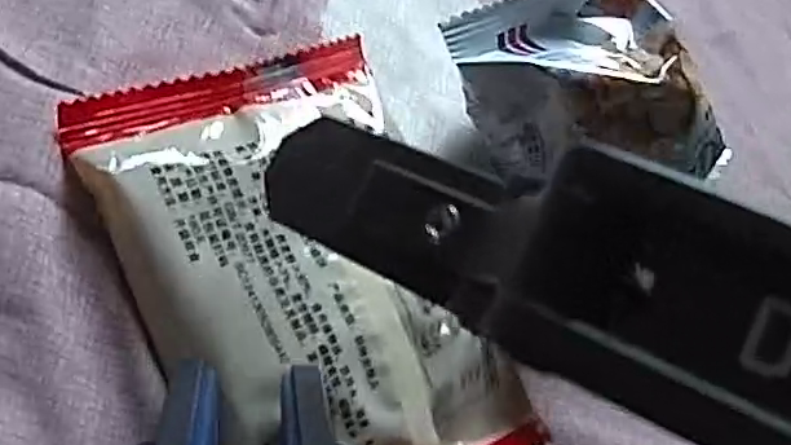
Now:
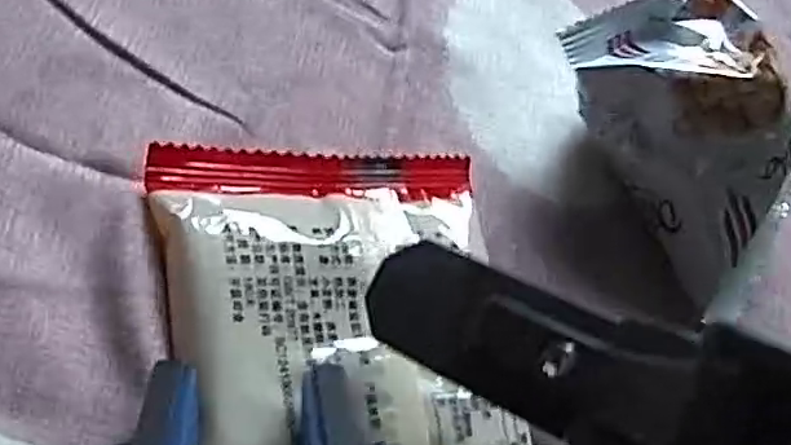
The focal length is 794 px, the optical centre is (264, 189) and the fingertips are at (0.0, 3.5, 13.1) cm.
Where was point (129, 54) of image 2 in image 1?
out of view
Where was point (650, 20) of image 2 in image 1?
[552, 14]
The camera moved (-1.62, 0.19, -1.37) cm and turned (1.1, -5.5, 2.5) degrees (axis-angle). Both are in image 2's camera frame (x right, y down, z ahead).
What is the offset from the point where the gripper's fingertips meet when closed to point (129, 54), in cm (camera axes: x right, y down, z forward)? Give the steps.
Same point in image 1: out of view, so can't triangulate
Estimated depth: about 15.8 cm
Right of the camera = (x - centre x) * depth / focal length = (129 - 264) * 15.8 / 794 = -2.7 cm
Down from the camera = (y - centre y) * depth / focal length = (54 - 189) * 15.8 / 794 = -2.7 cm
Offset = (right, down, depth) - fingertips = (-2.7, -2.7, 15.8) - (0.0, 3.5, 13.1) = (-2.7, -6.2, 2.7) cm
Would closing now pinch that exact spot? no
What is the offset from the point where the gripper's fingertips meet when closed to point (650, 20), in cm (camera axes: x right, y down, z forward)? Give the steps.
Same point in image 1: (552, 14)
Lens distortion: too large to triangulate
Estimated depth: about 18.1 cm
Right of the camera: about 9.8 cm
Down from the camera: about -4.3 cm
Offset = (right, down, depth) - fingertips = (9.8, -4.3, 18.1) - (0.0, 3.5, 13.1) = (9.8, -7.8, 5.0) cm
Would closing now pinch that exact spot? no
